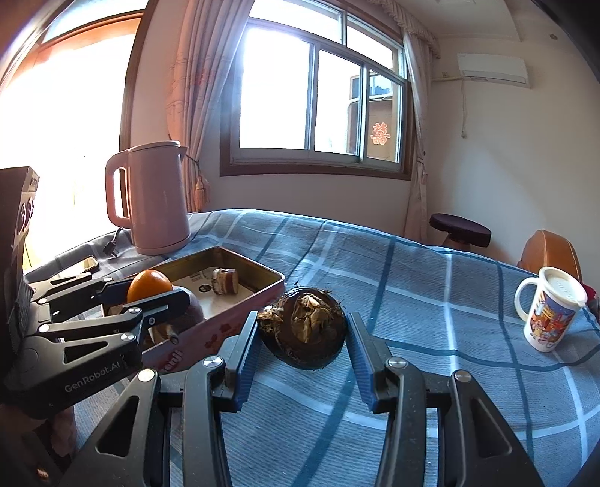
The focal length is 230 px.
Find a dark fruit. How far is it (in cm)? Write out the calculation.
Pixel: (303, 328)
Edge pixels: (273, 352), (339, 305)
Apparent size = sqrt((339 - 273)^2 + (352 - 305)^2) = 81 px
Physical size ≈ 3.9 cm
Depth = focal length * physical size / apparent size = 230 * 3.9 / 81 = 11.1 cm
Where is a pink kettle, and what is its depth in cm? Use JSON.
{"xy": [157, 220], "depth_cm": 39.6}
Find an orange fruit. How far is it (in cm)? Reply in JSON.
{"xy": [149, 283], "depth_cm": 13.3}
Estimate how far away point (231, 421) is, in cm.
13.8
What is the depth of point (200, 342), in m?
0.179
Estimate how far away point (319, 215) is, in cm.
159.7
